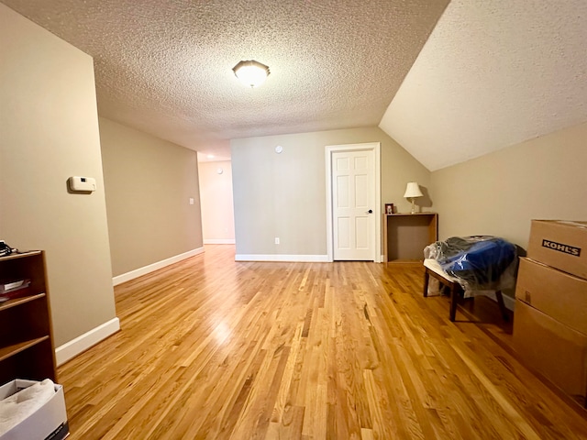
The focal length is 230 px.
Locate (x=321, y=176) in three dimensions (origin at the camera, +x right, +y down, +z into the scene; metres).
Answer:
(0.50, -0.78, 4.14)

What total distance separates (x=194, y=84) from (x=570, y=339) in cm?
338

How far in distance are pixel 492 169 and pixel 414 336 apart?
1.91 m

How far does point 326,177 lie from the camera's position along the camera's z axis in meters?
4.11

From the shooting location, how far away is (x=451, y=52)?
5.76 ft

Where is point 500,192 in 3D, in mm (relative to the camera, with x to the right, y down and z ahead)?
(2046, -268, 2293)

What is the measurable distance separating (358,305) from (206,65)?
2.71m

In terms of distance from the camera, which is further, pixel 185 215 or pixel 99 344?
pixel 185 215

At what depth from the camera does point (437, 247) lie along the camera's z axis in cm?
235

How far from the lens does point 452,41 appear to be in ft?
5.49

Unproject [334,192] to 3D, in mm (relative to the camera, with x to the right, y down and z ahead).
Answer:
(729, -483, 4141)

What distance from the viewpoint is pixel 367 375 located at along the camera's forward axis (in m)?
1.44

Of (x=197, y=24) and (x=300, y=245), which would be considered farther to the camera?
(x=300, y=245)

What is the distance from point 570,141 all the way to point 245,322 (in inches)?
111

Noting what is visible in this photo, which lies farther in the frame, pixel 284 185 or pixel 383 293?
pixel 284 185

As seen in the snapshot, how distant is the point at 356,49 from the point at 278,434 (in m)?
2.61

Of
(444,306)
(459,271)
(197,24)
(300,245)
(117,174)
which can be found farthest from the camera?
(300,245)

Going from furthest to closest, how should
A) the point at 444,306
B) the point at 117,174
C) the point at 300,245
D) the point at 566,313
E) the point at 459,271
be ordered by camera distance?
1. the point at 300,245
2. the point at 117,174
3. the point at 444,306
4. the point at 459,271
5. the point at 566,313

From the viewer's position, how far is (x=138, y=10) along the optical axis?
1471 millimetres

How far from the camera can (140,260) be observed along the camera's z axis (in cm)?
377

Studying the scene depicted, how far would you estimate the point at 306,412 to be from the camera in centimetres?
119

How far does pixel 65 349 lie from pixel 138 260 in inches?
88.7

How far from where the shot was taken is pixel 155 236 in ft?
13.4
